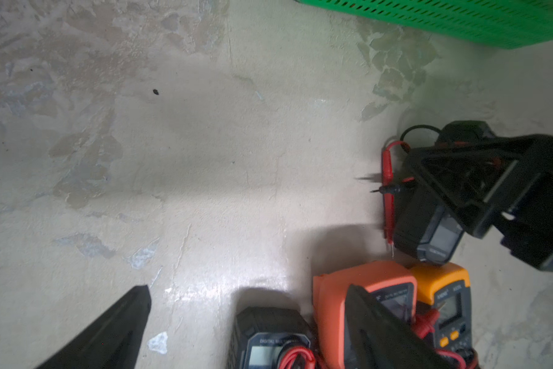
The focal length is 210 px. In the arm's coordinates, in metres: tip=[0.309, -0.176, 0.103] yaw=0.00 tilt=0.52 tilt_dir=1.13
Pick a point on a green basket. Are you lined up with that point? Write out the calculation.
Green basket: pixel (486, 17)
Spot straight below the gripper: (227, 242)
Offset right in the image: about 0.228 m
Offset up in the image: about 0.185 m
Image right, in the arm's axes = (cos(yaw), sin(yaw)) = (cos(0.00), sin(0.00)) = (1.000, 0.000)
Image up, in the arm's axes = (-sin(yaw), cos(yaw)) = (0.000, 1.000)
Move = offset right * image right + offset up * image up = 0.228 * (1.000, 0.000) + 0.185 * (0.000, 1.000) = (0.228, 0.185) m
Target = tip + move = (0.309, -0.176) + (0.228, 0.185) = (0.537, 0.009) m
Distance to move = sqrt(0.228^2 + 0.185^2) = 0.294 m
Lined up (within 0.02 m)? 0.294 >= 0.02, so no
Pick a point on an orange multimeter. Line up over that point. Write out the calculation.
Orange multimeter: pixel (388, 281)
Spot straight below the gripper: (227, 242)
Offset right in the image: about 0.117 m
Offset up in the image: about -0.023 m
Image right, in the arm's axes = (cos(yaw), sin(yaw)) = (cos(0.00), sin(0.00)) = (1.000, 0.000)
Image up, in the arm's axes = (-sin(yaw), cos(yaw)) = (0.000, 1.000)
Move = offset right * image right + offset up * image up = 0.117 * (1.000, 0.000) + (-0.023) * (0.000, 1.000) = (0.117, -0.023) m
Target = tip + move = (0.309, -0.176) + (0.117, -0.023) = (0.426, -0.199) m
Distance to move = sqrt(0.117^2 + (-0.023)^2) = 0.119 m
Lined up before moving (within 0.02 m)? 0.119 >= 0.02, so no
